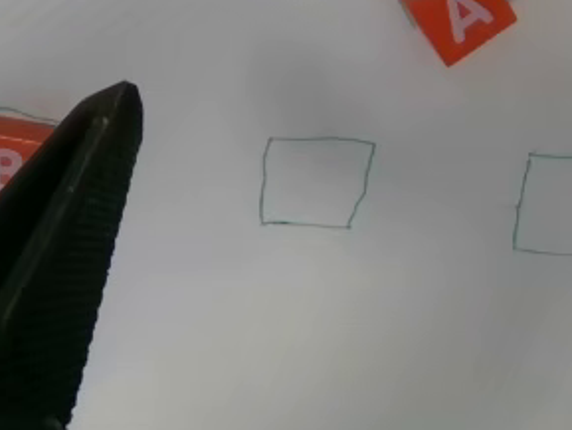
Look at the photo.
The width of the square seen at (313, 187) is 0.042 meters.
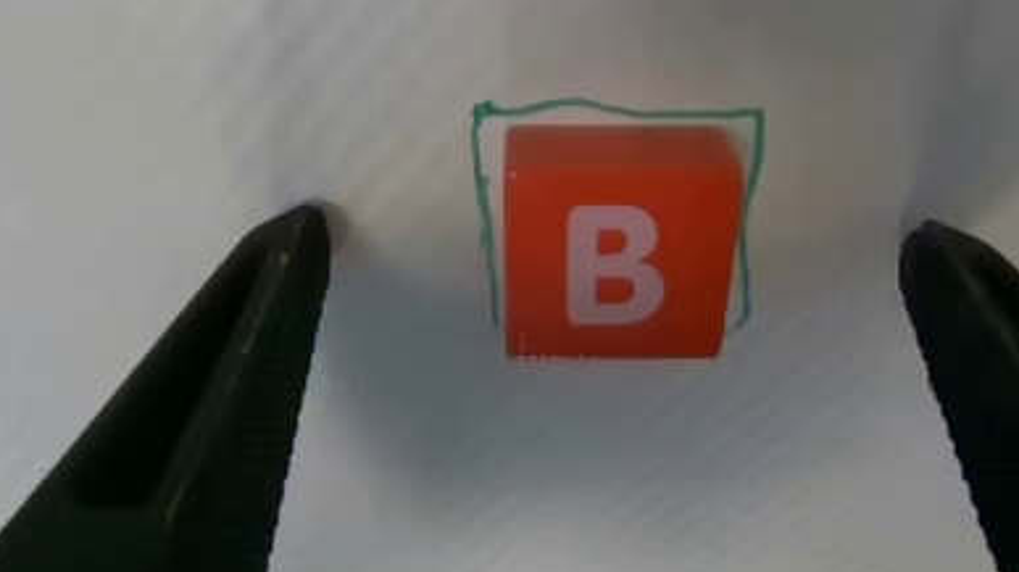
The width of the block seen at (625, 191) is 0.030 meters.
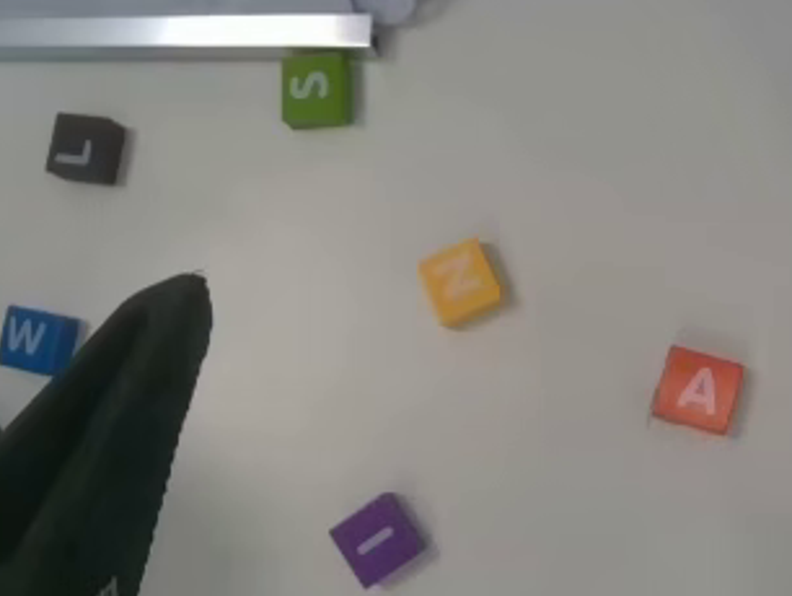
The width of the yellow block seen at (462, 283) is 0.028 meters.
